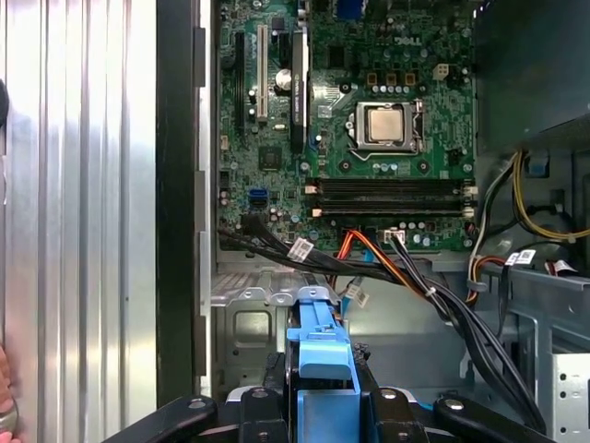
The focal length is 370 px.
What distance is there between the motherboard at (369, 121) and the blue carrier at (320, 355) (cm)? roughly 27 cm
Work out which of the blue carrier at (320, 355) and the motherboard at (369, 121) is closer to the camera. the blue carrier
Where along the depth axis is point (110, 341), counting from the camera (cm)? roughly 35 cm
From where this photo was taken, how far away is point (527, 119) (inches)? roughly 11 in
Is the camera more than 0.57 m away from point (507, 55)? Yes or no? no
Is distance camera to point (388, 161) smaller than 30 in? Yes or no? yes
